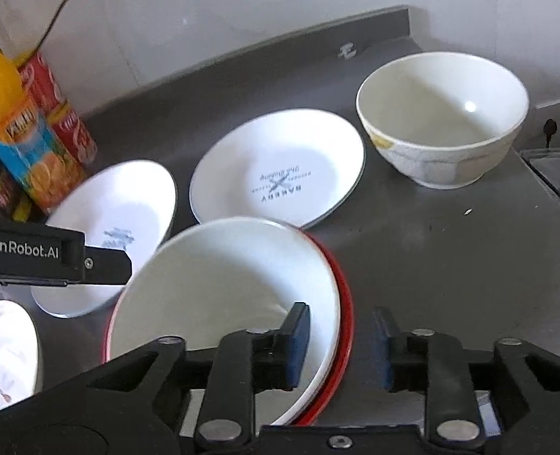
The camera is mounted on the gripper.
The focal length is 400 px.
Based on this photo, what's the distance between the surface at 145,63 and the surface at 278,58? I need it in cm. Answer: 20.0 centimeters
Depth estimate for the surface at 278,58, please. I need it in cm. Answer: 55.1 centimeters
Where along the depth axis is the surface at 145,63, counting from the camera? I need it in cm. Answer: 54.1 centimeters
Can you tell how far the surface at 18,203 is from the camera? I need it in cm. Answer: 47.0 centimeters
